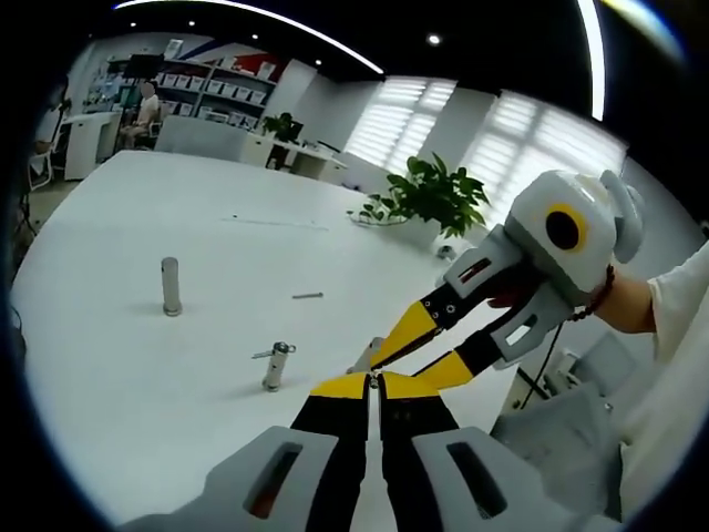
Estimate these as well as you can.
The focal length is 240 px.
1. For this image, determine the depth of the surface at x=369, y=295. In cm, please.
42.7 cm
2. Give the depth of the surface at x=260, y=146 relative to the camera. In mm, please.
2323 mm
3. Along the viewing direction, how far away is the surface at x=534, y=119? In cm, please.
177.7 cm
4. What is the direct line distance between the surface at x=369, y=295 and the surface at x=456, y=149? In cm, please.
277.1 cm
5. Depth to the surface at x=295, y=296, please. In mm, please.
325 mm
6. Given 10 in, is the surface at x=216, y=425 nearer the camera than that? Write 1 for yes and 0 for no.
1
